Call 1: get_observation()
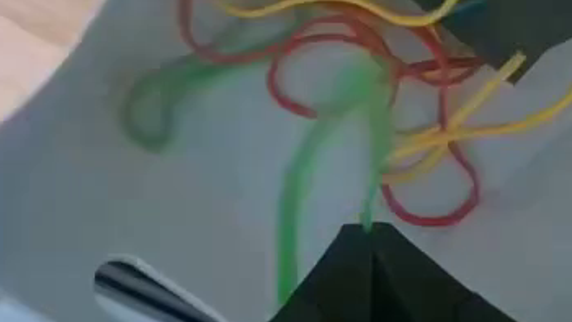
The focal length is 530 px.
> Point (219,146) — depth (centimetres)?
19.5 cm.
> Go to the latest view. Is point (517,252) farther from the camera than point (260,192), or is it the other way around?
Point (260,192).
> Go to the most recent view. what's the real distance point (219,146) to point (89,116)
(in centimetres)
4.7 cm.
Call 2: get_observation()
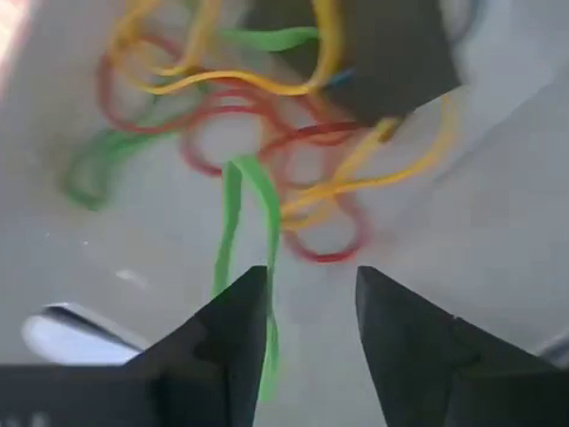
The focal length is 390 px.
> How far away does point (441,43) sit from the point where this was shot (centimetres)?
9.8 cm.
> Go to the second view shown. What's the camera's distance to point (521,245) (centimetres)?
11.3 cm.
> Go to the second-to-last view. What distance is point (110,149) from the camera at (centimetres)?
17.7 cm.
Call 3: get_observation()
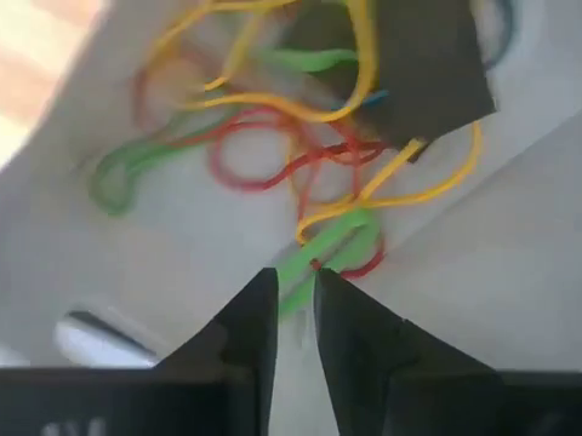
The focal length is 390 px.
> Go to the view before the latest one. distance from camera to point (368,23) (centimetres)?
9.6 cm.
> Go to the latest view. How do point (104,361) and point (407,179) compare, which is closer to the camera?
Point (104,361).
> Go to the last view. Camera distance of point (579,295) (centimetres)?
10.9 cm.
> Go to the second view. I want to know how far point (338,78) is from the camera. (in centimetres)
10.8 cm.
